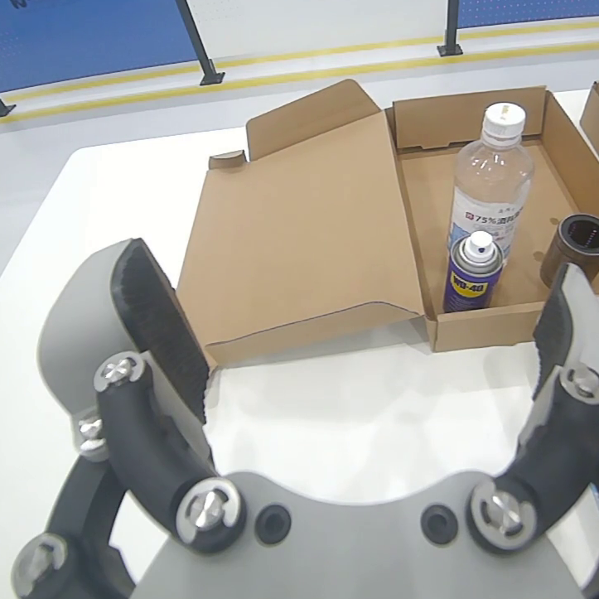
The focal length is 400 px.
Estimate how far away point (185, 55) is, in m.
2.41
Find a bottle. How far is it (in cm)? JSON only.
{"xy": [494, 167], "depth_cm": 31.8}
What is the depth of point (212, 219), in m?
0.51
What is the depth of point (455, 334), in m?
0.35
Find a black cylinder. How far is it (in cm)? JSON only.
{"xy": [582, 240], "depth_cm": 37.8}
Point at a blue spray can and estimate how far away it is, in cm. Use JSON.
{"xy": [475, 262], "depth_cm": 31.6}
